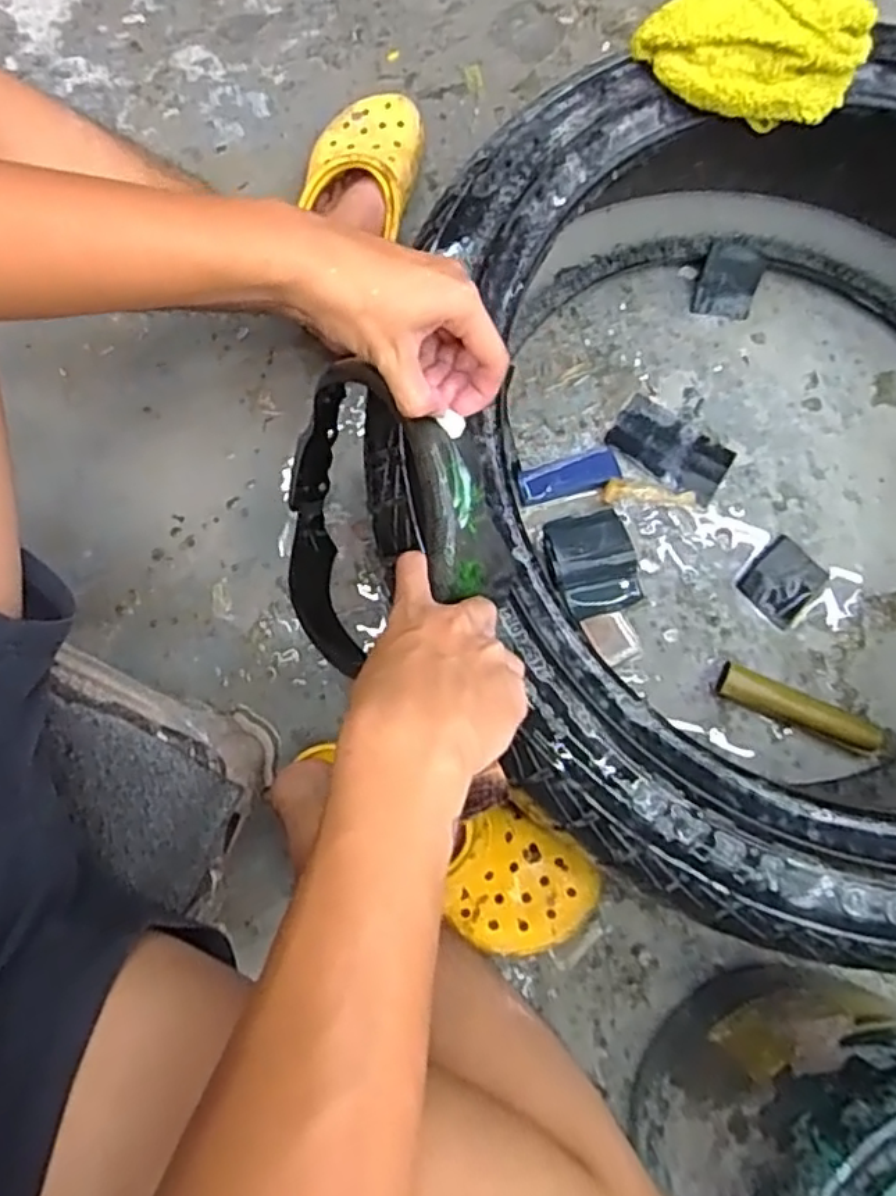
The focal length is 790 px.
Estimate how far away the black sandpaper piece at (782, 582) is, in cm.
73.8
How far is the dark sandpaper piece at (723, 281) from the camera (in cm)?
80.1
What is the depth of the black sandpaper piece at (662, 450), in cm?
77.1
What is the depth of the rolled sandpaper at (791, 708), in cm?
69.9
